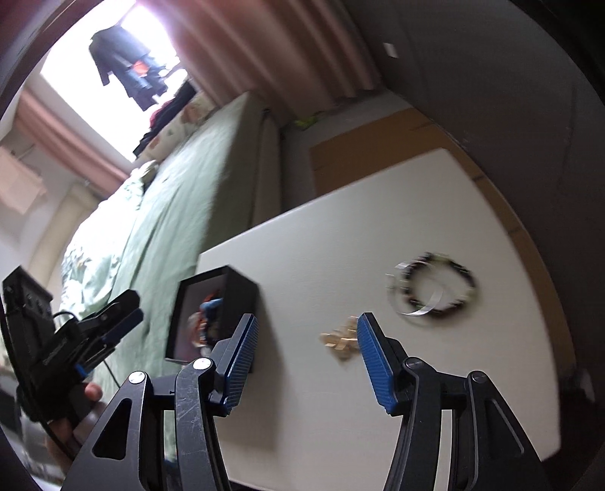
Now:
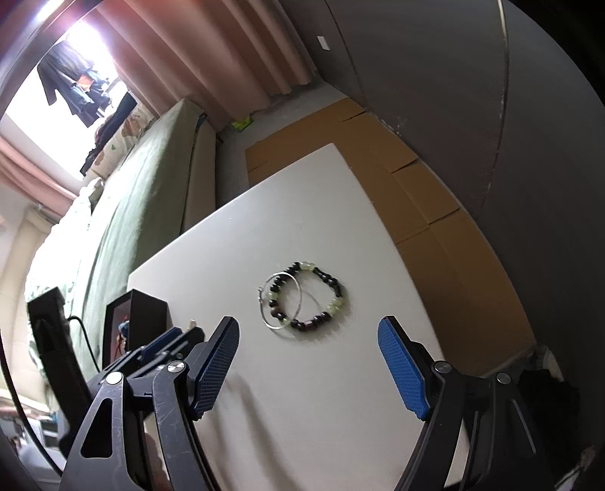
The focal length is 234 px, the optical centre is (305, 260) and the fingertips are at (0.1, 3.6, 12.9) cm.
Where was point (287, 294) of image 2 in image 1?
[420, 282]
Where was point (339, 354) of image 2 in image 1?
[470, 340]
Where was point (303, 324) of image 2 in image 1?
[440, 311]
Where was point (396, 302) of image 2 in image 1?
[517, 297]
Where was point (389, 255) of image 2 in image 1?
[509, 255]
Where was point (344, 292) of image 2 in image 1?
[476, 283]
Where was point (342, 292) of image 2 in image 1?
[475, 283]
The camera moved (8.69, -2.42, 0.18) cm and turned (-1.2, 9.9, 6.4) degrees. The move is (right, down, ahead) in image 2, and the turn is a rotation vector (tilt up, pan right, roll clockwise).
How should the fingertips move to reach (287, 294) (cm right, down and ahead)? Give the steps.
Same point in image 1: (420, 282)
Lens distortion: too large to triangulate
Estimated depth ≈ 20.7 cm
Right of the camera = (x - centre x) · depth / focal length = (287 - 305) · 20.7 / 234 = -1.6 cm
Down from the camera = (y - centre y) · depth / focal length = (294 - 260) · 20.7 / 234 = 3.0 cm
Offset = (right, down, depth) - fingertips = (-1.6, 3.0, 20.7) - (0.1, 3.6, 12.9) = (-1.7, -0.6, 7.8) cm
Is that point where the fingertips would close? no
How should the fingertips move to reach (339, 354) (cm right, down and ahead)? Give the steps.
Same point in image 1: (470, 340)
Lens distortion: too large to triangulate
Estimated depth ≈ 16.7 cm
Right of the camera ≈ 2.6 cm
Down from the camera ≈ 7.2 cm
Offset = (right, down, depth) - fingertips = (2.6, 7.2, 16.7) - (0.1, 3.6, 12.9) = (2.5, 3.6, 3.8) cm
Is that point where the fingertips would close? no
